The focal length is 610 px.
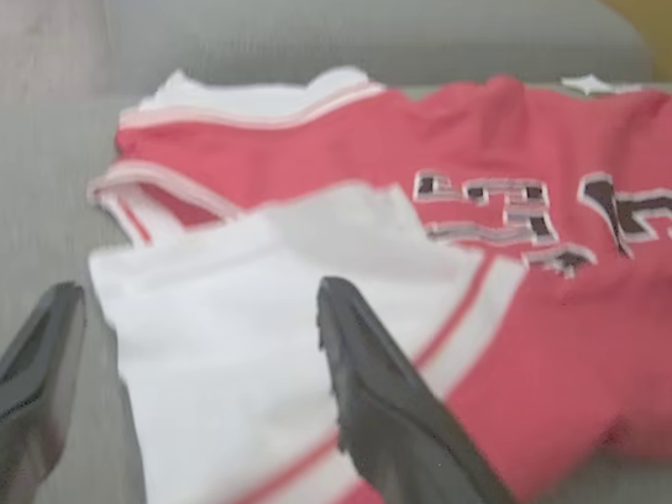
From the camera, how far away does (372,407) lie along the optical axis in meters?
0.082

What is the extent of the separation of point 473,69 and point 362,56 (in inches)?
4.61

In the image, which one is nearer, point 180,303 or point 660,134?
point 180,303

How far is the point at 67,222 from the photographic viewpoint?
0.231 meters

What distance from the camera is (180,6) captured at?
587 mm

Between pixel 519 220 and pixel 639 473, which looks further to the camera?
pixel 519 220

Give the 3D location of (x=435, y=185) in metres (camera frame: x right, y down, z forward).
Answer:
(0.043, -0.030, 0.291)

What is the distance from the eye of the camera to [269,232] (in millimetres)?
219

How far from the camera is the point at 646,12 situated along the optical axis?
0.797 m

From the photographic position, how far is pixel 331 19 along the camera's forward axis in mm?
588

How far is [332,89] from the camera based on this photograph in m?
0.359

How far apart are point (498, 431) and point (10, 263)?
0.171m

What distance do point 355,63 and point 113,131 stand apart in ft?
1.104

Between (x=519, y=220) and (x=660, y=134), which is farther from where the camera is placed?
(x=660, y=134)

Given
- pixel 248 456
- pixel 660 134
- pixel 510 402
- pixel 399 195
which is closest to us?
pixel 248 456

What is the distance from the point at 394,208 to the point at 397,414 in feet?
0.526

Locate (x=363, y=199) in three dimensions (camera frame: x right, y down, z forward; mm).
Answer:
(9, -20, 233)

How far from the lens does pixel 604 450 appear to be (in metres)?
0.201

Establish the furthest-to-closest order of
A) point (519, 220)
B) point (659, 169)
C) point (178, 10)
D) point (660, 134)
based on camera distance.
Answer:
point (178, 10) → point (660, 134) → point (659, 169) → point (519, 220)

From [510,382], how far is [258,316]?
7.5 cm

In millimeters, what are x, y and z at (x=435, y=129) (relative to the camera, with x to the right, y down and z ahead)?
(49, -63, 326)

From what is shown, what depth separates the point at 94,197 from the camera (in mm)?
246

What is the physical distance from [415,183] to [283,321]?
4.82 inches
